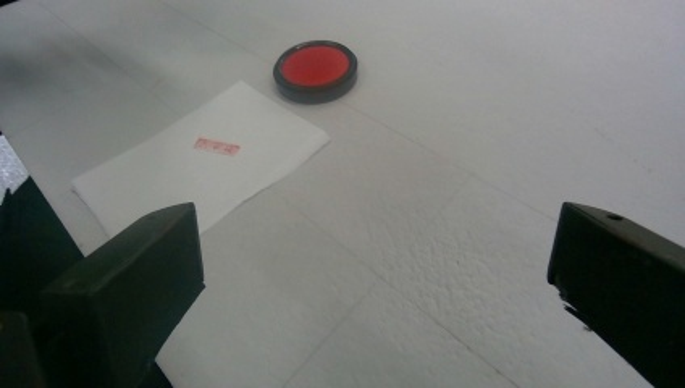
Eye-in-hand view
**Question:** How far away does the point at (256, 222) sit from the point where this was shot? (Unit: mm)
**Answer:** Approximately 217 millimetres

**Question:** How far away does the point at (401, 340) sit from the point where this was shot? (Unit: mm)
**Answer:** Approximately 170 millimetres

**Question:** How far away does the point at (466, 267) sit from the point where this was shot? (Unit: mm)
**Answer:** Approximately 189 millimetres

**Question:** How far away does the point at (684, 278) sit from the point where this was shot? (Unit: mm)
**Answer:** Approximately 60 millimetres

